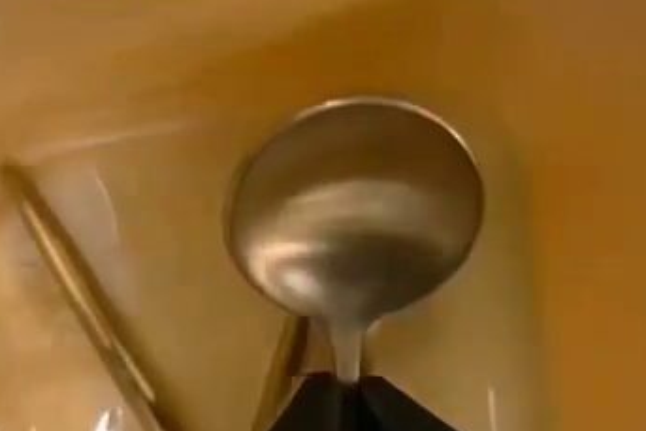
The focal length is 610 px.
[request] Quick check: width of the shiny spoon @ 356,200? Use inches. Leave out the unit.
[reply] 2
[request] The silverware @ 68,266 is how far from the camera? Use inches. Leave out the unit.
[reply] 5
